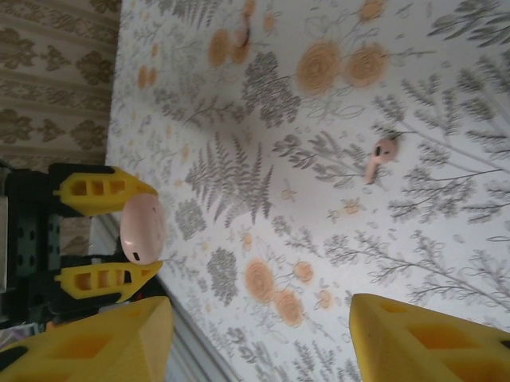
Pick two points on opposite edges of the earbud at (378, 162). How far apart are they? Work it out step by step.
Actual size ≈ 3.2 cm
Edges: (368, 183), (390, 139)
Size in the image = √((390 - 368)² + (183 - 139)²) = 49 px
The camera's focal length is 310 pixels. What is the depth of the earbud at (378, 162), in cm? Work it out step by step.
Depth = focal length · actual size / size in the image = 310 · 3.2 / 49 = 20.2 cm
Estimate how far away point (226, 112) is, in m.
0.331
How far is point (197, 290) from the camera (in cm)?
38.0
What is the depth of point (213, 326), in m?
0.354
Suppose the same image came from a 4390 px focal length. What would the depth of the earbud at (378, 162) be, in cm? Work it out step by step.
Depth = focal length · actual size / size in the image = 4390 · 3.2 / 49 = 286.7 cm
